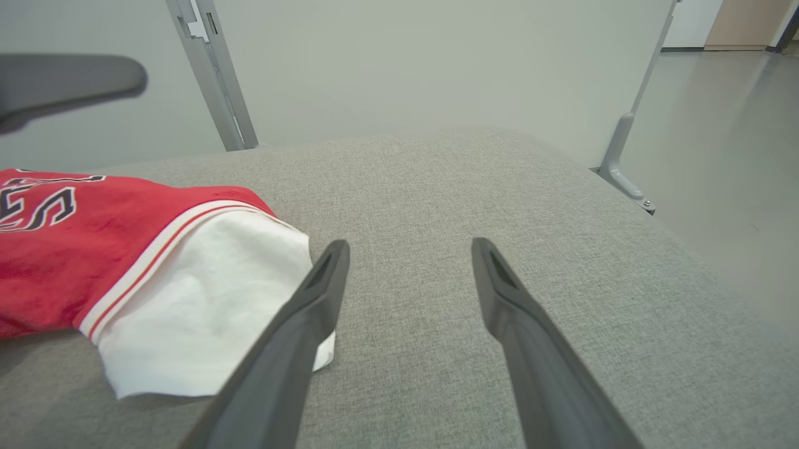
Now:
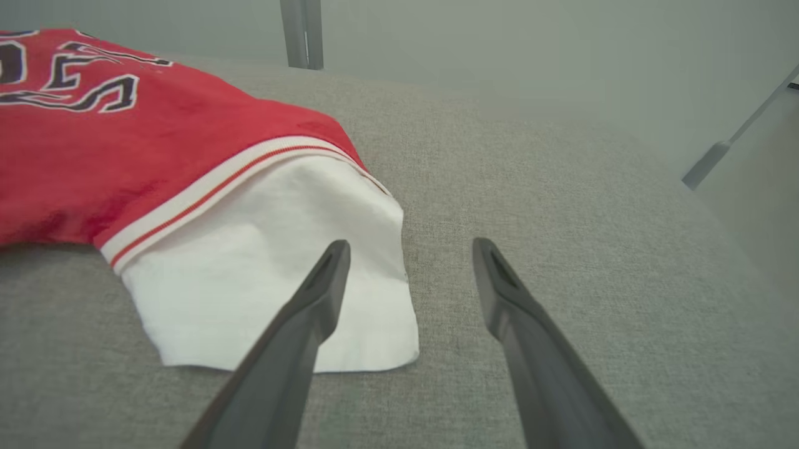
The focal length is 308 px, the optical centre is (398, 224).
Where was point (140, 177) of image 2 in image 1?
[90, 264]
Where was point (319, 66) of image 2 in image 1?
[255, 144]
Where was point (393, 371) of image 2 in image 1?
[322, 363]
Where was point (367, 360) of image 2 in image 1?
hidden
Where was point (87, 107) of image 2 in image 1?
[39, 224]
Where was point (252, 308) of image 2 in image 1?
[197, 343]
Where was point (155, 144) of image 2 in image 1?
[99, 236]
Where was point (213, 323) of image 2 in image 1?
[164, 361]
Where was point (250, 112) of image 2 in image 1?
[175, 193]
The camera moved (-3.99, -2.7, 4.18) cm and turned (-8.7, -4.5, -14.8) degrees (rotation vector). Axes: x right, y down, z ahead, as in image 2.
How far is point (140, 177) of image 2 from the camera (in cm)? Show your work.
In image 1: (90, 264)
Lens distortion: too large to triangulate
Estimated depth ≈ 15.0 cm
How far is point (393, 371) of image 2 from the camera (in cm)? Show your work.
In image 1: (322, 363)
Lens distortion: small
With the camera's turn undone = (322, 363) rotated by (8.7, 4.5, 14.8) degrees = (325, 289)
Shift in y = 289 - 371 = -82 px
Pixels from centre = 289 - 224 = 65 px
Depth = (focal length * move down - pixels from centre * move ahead) / shift = (308 * (-2.7) - 65 * 4.18) / (-82) = (-831.6 - 271.7) / (-82) = -1103.3 / (-82) = 13.5 cm
